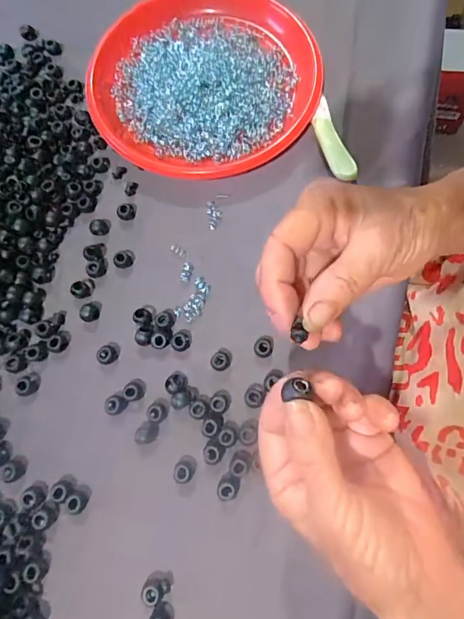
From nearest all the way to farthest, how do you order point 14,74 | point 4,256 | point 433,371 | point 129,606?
point 433,371 → point 129,606 → point 4,256 → point 14,74

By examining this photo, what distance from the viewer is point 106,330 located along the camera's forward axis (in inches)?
14.92

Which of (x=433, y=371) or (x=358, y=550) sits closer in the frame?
(x=358, y=550)

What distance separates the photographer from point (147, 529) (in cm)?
34.8

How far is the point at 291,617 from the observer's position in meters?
0.321

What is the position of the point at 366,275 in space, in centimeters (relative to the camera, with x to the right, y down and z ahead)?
(6.6, -1.8, 20.3)

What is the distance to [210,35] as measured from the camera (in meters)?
0.427

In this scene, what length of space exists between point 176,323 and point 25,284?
0.453ft

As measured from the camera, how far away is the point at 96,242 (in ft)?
1.304

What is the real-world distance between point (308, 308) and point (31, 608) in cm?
30.4

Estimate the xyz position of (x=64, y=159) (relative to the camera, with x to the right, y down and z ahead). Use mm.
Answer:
(-160, -146, 403)

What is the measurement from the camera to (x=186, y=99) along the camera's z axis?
1.291 feet

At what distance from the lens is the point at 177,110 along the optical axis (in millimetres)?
396

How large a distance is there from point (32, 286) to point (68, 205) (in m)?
0.080

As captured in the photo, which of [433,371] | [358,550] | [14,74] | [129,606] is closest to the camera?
[358,550]

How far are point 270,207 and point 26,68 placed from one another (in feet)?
1.001

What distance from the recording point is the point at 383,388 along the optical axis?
1.171 feet

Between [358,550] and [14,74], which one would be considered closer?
[358,550]

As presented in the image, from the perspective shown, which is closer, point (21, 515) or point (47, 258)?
point (21, 515)

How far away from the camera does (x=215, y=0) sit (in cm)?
42.1

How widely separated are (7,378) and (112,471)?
0.120m

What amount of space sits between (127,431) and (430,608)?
0.780 ft

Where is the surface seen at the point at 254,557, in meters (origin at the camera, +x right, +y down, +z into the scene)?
(0.017, 0.177, 0.332)
